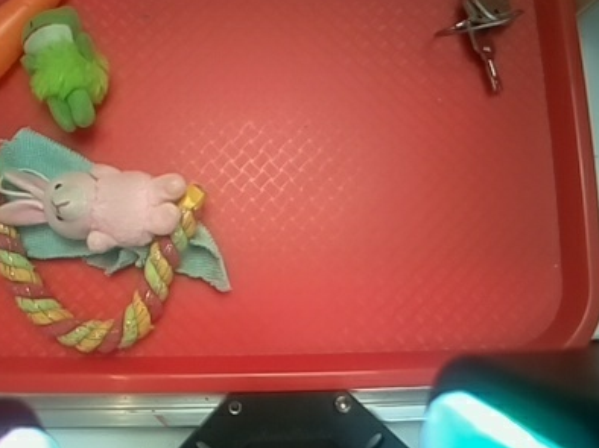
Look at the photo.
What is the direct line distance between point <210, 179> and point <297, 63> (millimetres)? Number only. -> 90
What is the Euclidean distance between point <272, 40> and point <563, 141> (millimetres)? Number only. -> 189
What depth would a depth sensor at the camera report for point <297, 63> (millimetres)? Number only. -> 313
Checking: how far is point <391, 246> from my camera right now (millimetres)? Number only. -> 306
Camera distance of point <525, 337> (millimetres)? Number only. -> 312
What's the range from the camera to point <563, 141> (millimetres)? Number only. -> 320
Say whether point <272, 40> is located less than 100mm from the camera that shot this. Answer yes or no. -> No
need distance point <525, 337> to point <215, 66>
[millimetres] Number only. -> 251
